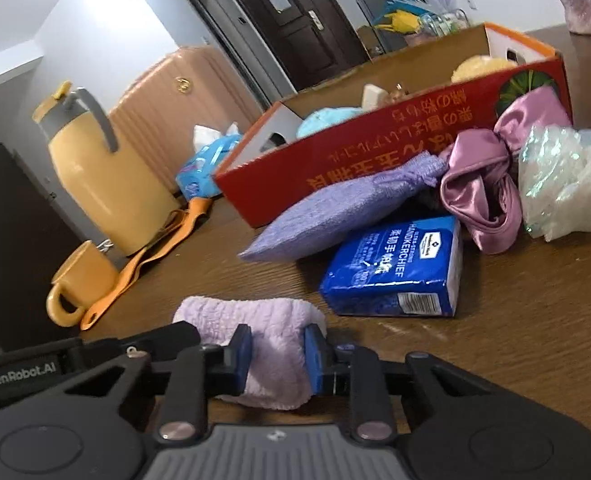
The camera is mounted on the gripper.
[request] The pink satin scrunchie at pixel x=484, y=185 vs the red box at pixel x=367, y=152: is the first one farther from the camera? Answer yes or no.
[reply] no
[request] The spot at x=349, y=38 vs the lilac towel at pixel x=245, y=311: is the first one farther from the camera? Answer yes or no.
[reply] yes
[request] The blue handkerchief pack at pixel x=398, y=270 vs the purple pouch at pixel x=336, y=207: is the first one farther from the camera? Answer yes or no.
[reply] no
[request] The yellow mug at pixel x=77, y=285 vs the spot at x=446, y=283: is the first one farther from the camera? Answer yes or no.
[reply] yes
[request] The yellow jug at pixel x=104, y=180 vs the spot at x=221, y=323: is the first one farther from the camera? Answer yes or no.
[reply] yes
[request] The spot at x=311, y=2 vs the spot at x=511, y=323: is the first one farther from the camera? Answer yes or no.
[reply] yes
